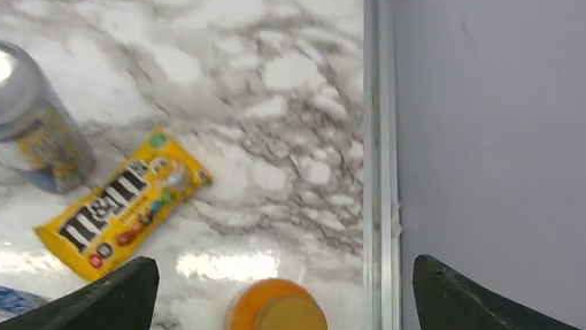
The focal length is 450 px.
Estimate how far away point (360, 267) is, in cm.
39.1
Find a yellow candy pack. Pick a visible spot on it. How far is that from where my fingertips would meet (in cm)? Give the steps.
Where the fingertips would meet: at (283, 268), depth: about 14.9 cm
Yellow candy pack: at (100, 229), depth: about 33.0 cm
Forward = object depth - fingertip depth = 33.0 - 14.9 = 18.1 cm
Right of the fingertips: about -14.2 cm
Down from the fingertips: about -0.4 cm
Distance = sqrt(forward^2 + right^2 + down^2) = sqrt(18.1^2 + (-14.2)^2 + (-0.4)^2) = 23.0 cm
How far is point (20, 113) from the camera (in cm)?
22.8
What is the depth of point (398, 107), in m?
0.449
